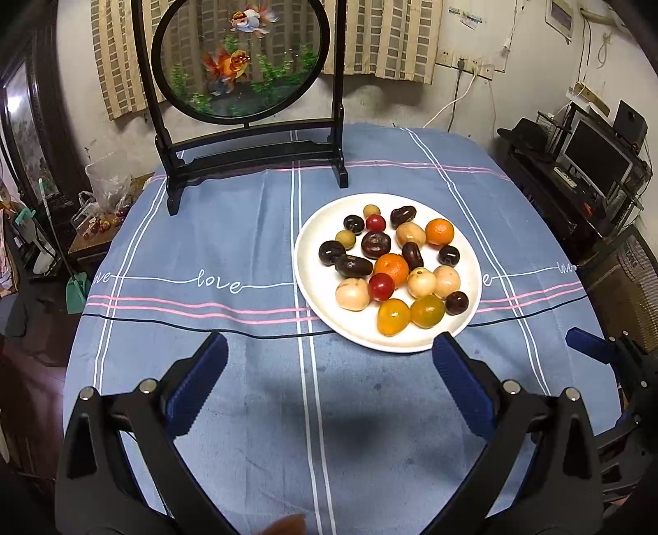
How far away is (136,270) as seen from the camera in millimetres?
324

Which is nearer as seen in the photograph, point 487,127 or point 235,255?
point 235,255

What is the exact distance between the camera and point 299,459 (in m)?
0.197

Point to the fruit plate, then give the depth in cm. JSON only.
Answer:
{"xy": [304, 264], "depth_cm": 32.2}

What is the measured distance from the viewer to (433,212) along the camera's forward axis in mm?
380

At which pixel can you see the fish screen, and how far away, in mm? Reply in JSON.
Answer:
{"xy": [241, 62], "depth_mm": 304}

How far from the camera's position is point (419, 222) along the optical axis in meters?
0.385

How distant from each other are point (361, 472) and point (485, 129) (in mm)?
1510

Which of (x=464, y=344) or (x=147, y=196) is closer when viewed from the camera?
(x=464, y=344)

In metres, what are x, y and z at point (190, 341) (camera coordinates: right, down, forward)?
(-0.170, 0.100, 0.268)

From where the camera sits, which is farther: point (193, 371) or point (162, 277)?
point (162, 277)

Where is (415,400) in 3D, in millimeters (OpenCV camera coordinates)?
(97, 155, 238)

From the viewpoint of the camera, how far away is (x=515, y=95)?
84.8 cm

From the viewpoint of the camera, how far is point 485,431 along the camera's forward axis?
2.20 inches

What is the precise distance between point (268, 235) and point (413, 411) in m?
0.314

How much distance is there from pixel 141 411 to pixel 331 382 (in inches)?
9.06

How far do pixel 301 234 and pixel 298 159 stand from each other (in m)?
0.223

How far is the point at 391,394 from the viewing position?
0.245m

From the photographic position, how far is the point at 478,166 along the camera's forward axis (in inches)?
20.04
